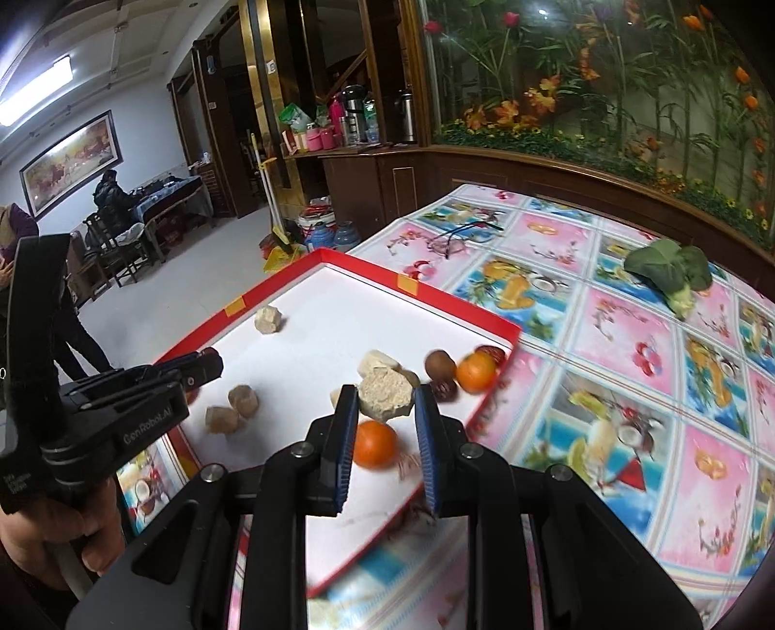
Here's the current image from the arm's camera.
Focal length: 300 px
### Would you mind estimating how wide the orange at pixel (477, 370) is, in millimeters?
31 mm

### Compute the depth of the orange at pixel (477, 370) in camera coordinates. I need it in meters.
0.205 m

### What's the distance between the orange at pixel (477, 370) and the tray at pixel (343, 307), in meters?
0.158 m

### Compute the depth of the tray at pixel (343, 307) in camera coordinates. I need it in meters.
0.308 m

